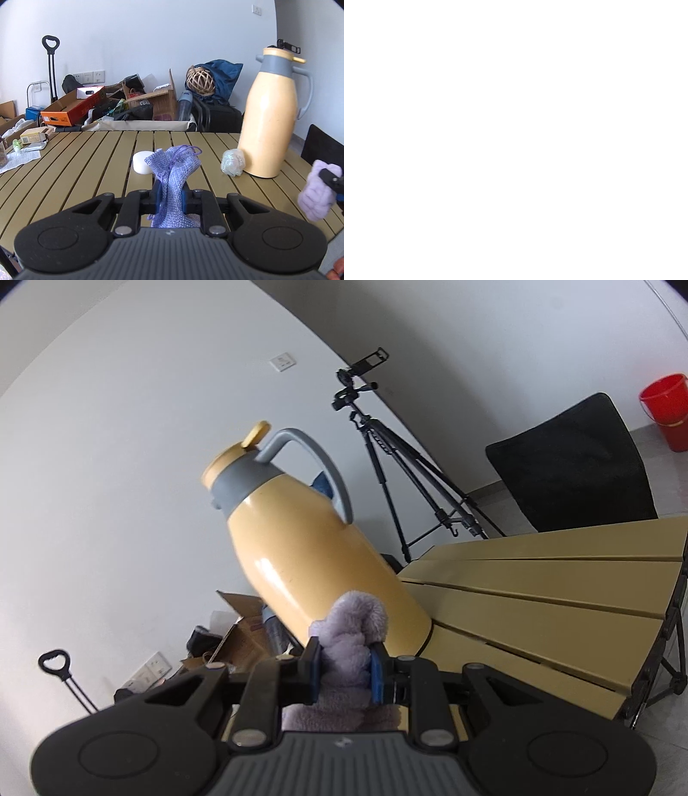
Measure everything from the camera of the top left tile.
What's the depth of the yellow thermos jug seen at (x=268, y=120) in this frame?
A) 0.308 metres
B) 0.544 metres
A
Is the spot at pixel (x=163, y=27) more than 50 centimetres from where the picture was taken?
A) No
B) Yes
B
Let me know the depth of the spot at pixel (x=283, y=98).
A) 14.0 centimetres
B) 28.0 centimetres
B
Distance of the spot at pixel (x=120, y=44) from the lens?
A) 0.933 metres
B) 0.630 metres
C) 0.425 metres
A
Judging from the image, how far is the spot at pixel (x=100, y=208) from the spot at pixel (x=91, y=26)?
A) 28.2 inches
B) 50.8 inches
B
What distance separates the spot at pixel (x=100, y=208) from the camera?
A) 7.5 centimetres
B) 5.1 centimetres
A
